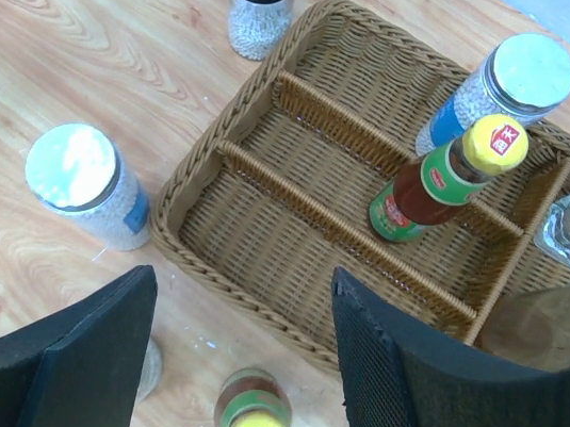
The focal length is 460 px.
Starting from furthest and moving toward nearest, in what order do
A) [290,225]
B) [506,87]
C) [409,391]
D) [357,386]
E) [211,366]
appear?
1. [290,225]
2. [211,366]
3. [506,87]
4. [357,386]
5. [409,391]

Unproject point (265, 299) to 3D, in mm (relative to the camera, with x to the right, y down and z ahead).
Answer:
(-18, 77, 410)

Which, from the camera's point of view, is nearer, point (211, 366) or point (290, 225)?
point (211, 366)

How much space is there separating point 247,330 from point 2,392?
1.176 feet

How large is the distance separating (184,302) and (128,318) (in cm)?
30.4

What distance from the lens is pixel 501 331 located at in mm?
375

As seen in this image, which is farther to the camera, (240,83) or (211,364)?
(240,83)

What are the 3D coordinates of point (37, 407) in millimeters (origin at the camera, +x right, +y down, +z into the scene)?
(-39, 31, 70)

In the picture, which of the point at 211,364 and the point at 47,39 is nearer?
the point at 211,364

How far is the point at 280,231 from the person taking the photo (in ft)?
1.401

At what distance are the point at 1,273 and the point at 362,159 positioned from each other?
35.4 centimetres

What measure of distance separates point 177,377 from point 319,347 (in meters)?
0.133

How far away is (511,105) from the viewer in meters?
0.321

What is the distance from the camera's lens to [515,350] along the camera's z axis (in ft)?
1.192

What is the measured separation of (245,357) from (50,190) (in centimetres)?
22.1

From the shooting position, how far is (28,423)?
0.067 metres

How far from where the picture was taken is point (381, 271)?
0.415 m

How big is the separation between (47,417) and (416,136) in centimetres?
44.3

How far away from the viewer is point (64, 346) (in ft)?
0.263

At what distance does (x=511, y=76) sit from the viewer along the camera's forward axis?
31.8 cm

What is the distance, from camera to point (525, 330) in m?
0.345

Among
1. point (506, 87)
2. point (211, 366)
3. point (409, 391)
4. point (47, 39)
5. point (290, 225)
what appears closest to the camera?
point (409, 391)

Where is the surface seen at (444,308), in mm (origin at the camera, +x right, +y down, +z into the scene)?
(134, 80, 392)
